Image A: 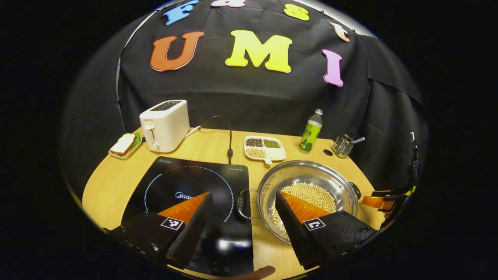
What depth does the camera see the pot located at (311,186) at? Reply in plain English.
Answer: The pot located at (311,186) sits about 280 mm away.
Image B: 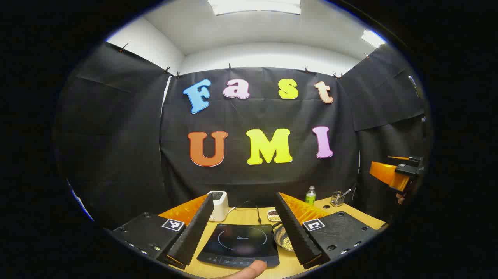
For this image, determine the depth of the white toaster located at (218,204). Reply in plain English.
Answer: The depth is 521 mm.
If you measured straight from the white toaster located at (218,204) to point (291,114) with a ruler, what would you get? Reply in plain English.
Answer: Looks like 878 mm.
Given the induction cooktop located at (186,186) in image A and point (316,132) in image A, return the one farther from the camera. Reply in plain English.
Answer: It would be point (316,132) in image A.
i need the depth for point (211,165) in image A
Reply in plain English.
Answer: Somewhere near 305 mm.
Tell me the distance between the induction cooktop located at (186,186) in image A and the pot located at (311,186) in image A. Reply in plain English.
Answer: About 304 mm.
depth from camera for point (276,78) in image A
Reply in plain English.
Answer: Roughly 532 mm.
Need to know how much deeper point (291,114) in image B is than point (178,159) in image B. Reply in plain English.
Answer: Around 124 mm deeper.
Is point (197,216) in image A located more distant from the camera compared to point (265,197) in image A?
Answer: no
